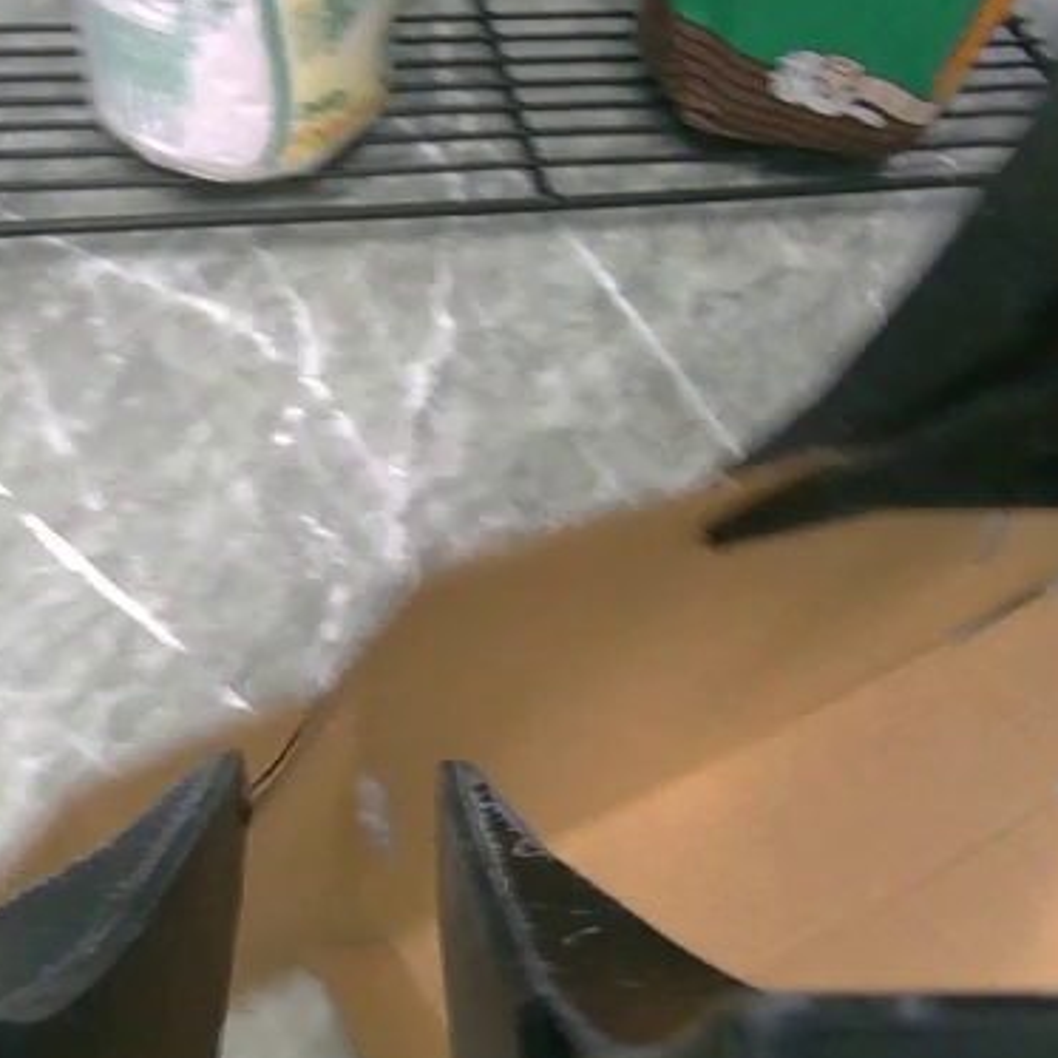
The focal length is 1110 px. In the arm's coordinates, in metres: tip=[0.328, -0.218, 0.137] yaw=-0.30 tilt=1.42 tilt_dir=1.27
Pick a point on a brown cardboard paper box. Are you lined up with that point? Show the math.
Brown cardboard paper box: pixel (801, 747)
Spot straight below the gripper: (334, 1000)
Error right in the image ≈ 0.118 m
Error up in the image ≈ 0.067 m
Image right, in the arm's axes = (cos(yaw), sin(yaw)) = (cos(-0.30), sin(-0.30)) = (0.955, -0.296)
Image up, in the arm's axes = (-sin(yaw), cos(yaw)) = (0.296, 0.955)
Move = error right × image right + error up × image up = 0.118 × (0.955, -0.296) + 0.067 × (0.296, 0.955) = (0.133, 0.029) m
Goal = tip + move = (0.328, -0.218) + (0.133, 0.029) = (0.461, -0.189) m
Distance to move = √(0.133² + 0.029²) = 0.136 m
Lined up (within 0.02 m)? 0.136 ≥ 0.02, so no
